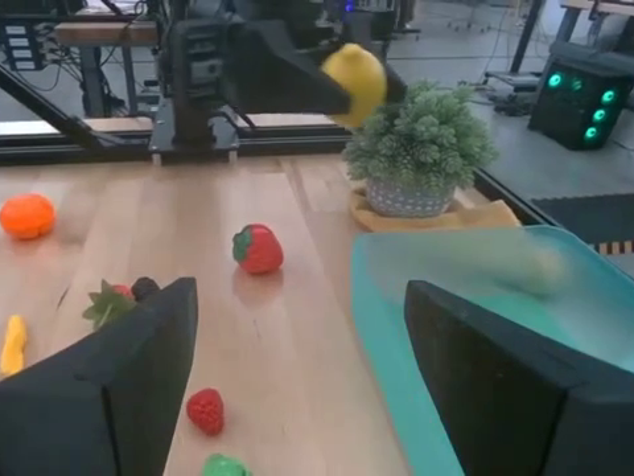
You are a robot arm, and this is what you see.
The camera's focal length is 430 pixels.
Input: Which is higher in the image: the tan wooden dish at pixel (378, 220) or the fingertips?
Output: the tan wooden dish at pixel (378, 220)
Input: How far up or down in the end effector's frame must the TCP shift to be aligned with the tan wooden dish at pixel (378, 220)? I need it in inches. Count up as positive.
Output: -3.5
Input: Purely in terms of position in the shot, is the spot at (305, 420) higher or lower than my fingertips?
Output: lower
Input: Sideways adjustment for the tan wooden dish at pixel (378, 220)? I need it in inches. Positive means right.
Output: +4.6
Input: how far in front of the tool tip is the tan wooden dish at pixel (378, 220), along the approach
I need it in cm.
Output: 33.8
